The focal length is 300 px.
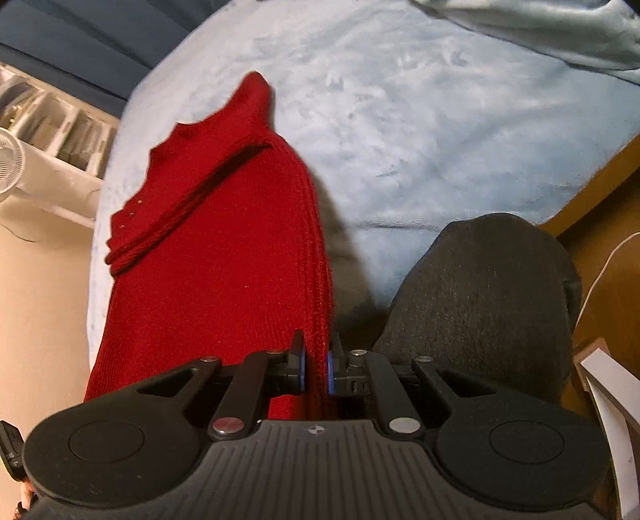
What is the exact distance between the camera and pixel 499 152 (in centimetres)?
23.3

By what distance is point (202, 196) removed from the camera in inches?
15.03

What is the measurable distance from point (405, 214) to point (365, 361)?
0.20m

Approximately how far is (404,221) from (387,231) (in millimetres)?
18

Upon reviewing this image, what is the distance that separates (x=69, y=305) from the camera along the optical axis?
0.93 meters

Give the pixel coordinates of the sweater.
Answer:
(224, 256)

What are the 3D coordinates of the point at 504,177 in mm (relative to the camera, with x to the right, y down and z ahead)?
(169, -83, 226)

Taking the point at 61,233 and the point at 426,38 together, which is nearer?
the point at 426,38

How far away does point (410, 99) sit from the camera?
29.5cm

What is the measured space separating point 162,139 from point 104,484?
2.641 ft

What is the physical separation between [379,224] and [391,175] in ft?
0.18

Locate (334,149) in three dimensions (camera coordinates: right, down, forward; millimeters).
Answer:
(19, -139, 332)

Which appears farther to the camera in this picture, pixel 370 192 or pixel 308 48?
pixel 308 48

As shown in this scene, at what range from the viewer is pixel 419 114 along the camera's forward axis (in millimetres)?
285

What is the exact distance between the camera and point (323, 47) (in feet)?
1.35

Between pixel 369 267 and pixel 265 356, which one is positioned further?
pixel 369 267

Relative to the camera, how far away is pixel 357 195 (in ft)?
0.98

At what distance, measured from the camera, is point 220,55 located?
2.170 ft
